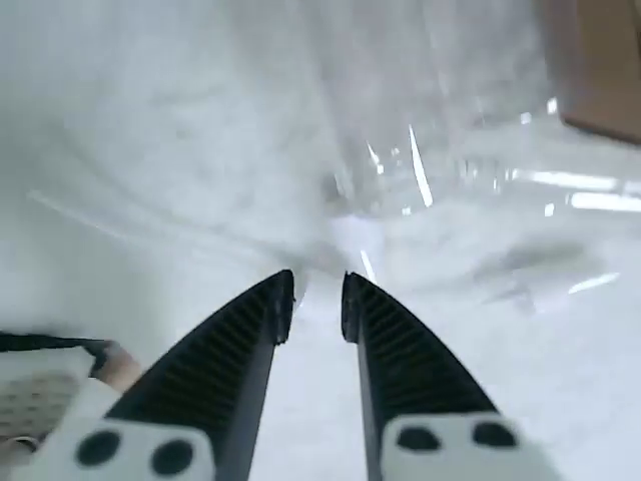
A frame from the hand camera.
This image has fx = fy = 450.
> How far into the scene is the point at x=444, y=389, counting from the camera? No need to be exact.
~0.09 m.
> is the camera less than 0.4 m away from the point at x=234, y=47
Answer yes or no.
Yes.
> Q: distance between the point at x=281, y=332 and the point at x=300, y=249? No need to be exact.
~0.08 m.
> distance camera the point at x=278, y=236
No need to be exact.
~0.21 m.
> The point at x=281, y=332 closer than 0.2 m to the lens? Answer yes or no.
Yes.
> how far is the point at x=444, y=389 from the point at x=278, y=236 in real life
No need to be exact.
~0.13 m.
